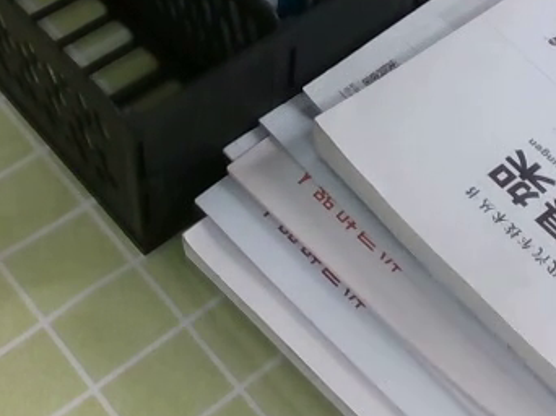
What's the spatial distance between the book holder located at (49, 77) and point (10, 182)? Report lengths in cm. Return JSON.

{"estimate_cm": 8.1}

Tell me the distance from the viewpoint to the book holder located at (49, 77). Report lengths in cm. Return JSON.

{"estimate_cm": 43.4}

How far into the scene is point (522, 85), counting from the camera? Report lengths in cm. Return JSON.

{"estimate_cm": 44.2}

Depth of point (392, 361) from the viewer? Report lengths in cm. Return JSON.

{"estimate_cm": 39.8}

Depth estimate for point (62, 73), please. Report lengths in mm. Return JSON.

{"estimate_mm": 415}

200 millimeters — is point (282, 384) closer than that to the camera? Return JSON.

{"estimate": false}

